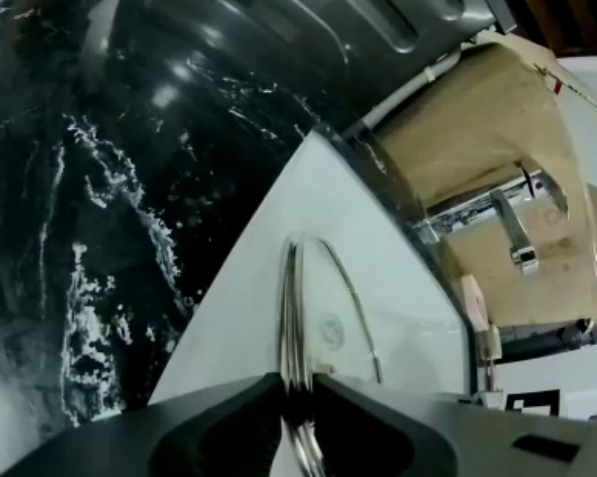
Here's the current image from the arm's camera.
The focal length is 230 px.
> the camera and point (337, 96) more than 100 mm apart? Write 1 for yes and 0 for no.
1
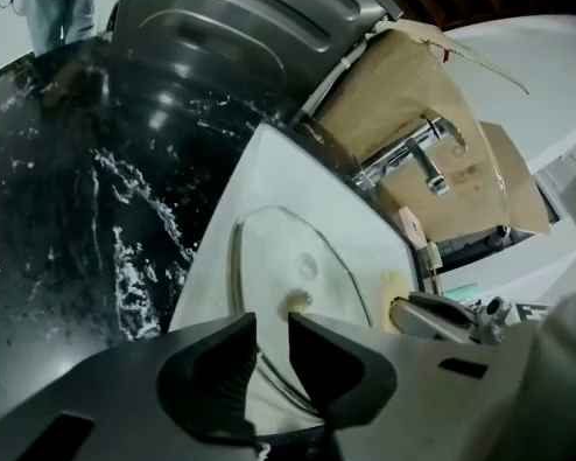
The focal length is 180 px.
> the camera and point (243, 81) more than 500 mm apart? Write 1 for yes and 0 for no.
0
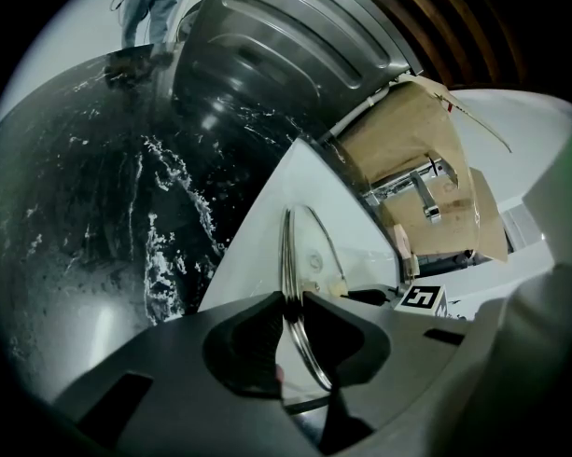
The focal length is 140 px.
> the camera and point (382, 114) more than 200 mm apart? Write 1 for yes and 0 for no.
1
